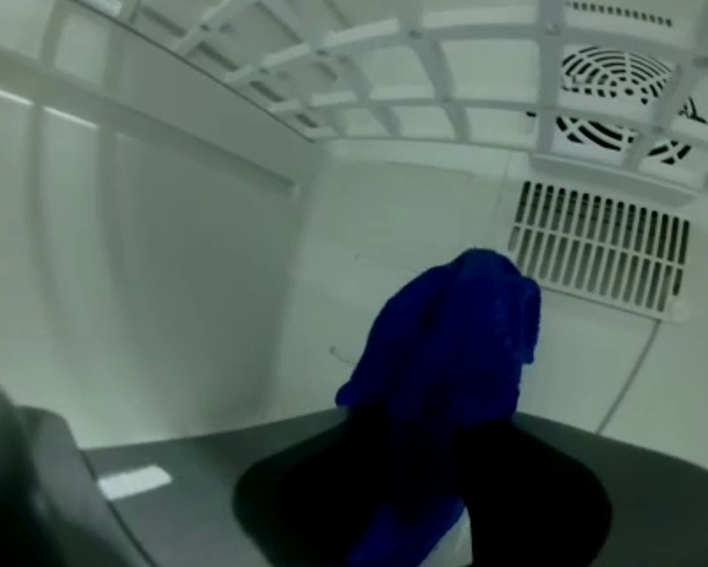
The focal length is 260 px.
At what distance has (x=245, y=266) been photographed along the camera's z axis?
161 mm

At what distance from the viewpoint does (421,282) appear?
0.096 meters

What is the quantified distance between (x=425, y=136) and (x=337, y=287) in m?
0.100

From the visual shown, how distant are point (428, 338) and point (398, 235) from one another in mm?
75

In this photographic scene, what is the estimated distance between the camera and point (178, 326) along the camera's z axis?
0.138 metres

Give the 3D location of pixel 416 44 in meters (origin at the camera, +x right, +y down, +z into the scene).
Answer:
(0.014, -0.069, 0.059)

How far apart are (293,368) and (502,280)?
0.151 metres

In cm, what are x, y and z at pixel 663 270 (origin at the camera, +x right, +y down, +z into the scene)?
(13.5, -0.5, 6.9)

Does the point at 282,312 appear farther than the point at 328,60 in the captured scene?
Yes

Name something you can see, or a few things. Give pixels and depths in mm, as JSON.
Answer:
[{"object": "back wall", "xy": [390, 250], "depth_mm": 149}, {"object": "cloth", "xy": [448, 358], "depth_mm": 80}, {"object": "vent", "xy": [603, 247], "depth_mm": 87}]

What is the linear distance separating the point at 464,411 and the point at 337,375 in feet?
0.328

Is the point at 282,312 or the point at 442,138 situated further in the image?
the point at 282,312

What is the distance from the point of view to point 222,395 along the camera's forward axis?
6.62 inches

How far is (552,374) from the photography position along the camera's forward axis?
0.320 ft

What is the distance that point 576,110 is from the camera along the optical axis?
0.052m

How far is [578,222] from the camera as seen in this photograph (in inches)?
3.69

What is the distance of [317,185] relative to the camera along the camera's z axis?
7.04 inches

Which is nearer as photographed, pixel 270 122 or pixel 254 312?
pixel 270 122
